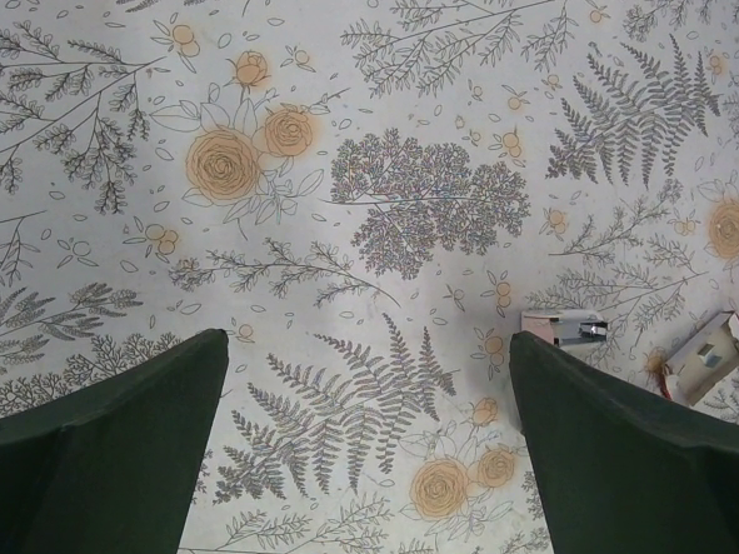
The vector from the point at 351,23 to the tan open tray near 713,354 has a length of 13.7 inches.
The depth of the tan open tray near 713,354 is 14.1 inches.
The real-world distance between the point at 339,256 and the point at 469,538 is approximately 8.0 inches.
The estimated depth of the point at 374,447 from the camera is 11.7 inches.
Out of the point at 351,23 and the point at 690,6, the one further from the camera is the point at 690,6.
